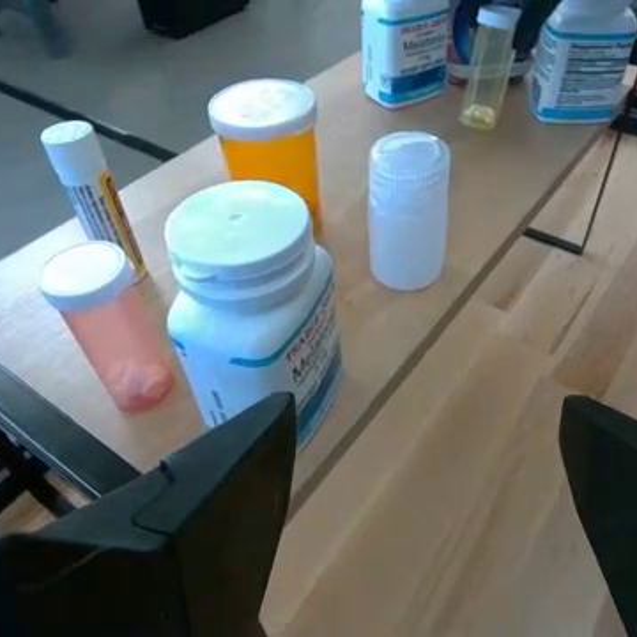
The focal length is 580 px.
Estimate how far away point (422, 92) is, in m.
0.376
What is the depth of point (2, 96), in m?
2.581
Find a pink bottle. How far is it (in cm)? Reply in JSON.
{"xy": [87, 276], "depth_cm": 17.3}
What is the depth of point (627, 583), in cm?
8.4
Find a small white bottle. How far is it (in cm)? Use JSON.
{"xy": [586, 41], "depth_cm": 32.7}
